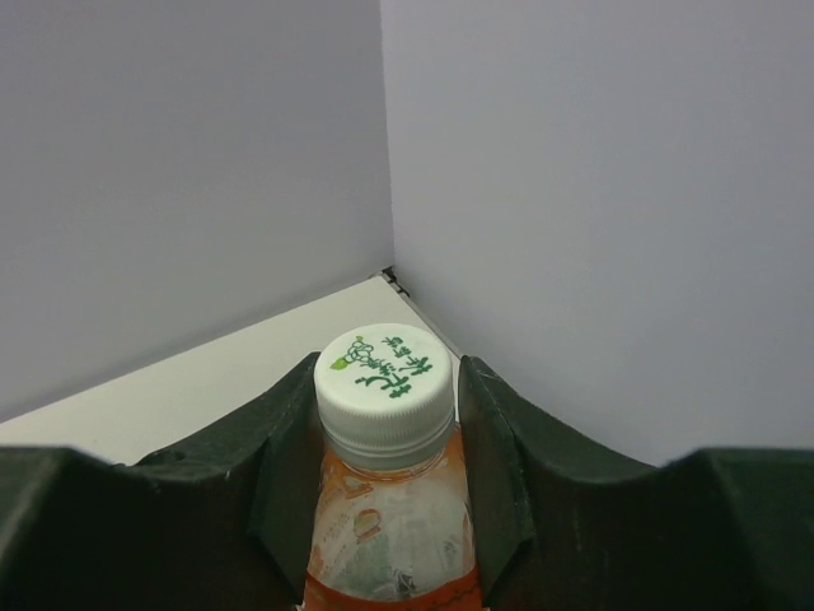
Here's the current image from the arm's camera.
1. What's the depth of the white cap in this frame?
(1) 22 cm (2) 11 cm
2
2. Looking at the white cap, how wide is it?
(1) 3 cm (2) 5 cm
1
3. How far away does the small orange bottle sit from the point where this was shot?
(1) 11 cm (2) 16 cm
1
